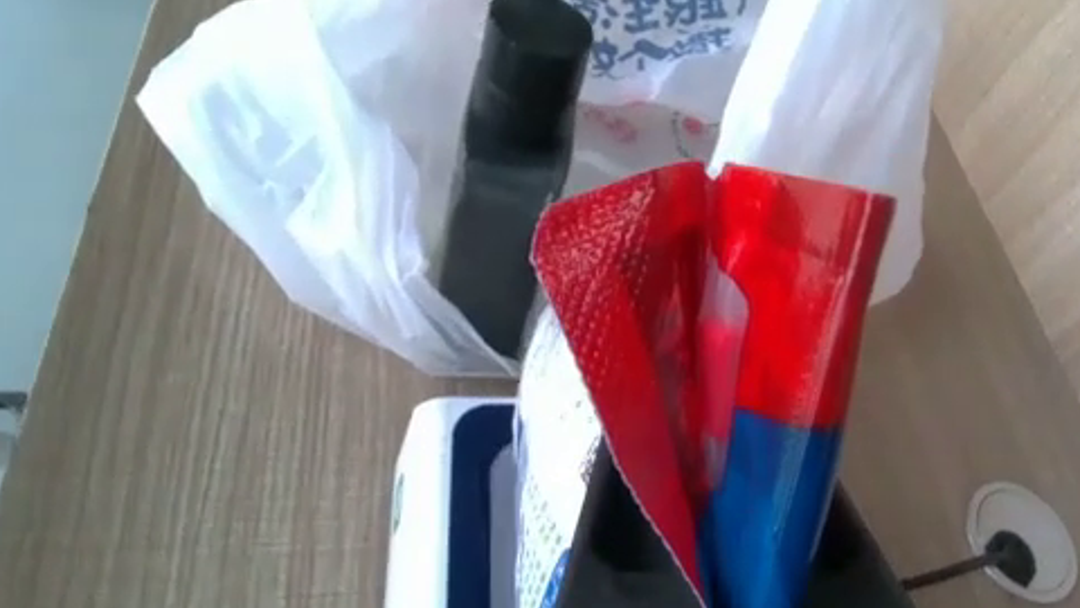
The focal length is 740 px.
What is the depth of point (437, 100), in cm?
30.8
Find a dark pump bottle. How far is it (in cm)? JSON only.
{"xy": [516, 156], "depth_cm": 22.6}
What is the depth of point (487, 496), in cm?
21.3
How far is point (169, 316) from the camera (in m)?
0.273
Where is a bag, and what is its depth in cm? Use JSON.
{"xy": [300, 102], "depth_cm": 24.6}
